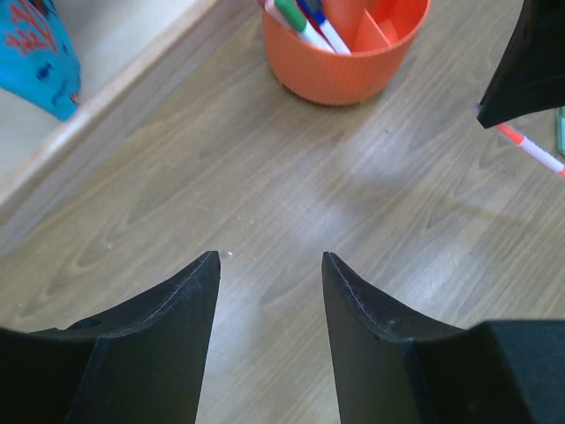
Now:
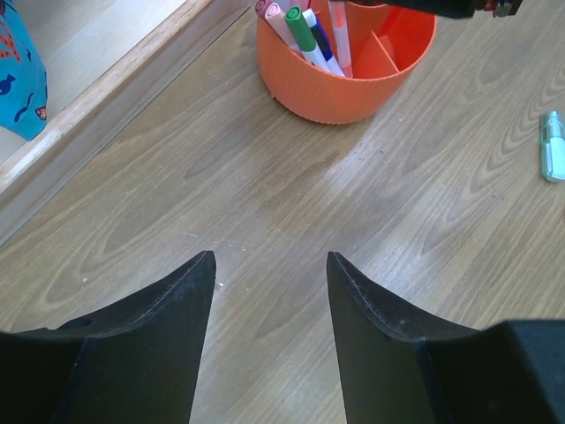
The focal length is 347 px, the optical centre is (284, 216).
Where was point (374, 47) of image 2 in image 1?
[367, 23]
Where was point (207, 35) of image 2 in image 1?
[220, 30]
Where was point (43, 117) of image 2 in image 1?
[75, 102]
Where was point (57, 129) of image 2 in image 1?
[88, 112]
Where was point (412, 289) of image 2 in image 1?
[417, 261]
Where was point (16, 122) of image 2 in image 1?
[53, 105]
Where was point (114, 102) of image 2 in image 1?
[136, 90]
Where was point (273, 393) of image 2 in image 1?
[277, 355]
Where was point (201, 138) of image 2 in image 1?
[215, 122]
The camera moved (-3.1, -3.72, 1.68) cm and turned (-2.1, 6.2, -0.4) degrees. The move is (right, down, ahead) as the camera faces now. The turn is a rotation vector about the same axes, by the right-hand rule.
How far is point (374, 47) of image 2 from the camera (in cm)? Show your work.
In image 1: (367, 23)
Lens distortion: small
Corrected for the turn = (367, 23) rotated by (2.1, -6.2, 0.4) degrees = (331, 11)
Disparity in x = 331 - 374 = -43 px
Pixels from centre = 331 - 284 = 47 px
Depth = (focal length × move right - pixels from centre × move ahead) / disparity = (347 × (-3.1) - 47 × 1.68) / (-43) = (-1075.7 - 78.96) / (-43) = -1154.66 / (-43) = 26.9 cm
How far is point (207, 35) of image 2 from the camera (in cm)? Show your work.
In image 1: (220, 30)
Lens distortion: small
Corrected for the turn = (220, 30) rotated by (2.1, -6.2, 0.4) degrees = (180, 7)
Disparity in y = 7 - 35 = -28 px
Pixels from centre = 7 - 216 = -209 px
Depth = (focal length × move down - pixels from centre × move ahead) / disparity = (347 × (-3.72) - (-209) × 1.68) / (-28) = (-1290.84 - (-351.12)) / (-28) = -939.72 / (-28) = 33.6 cm
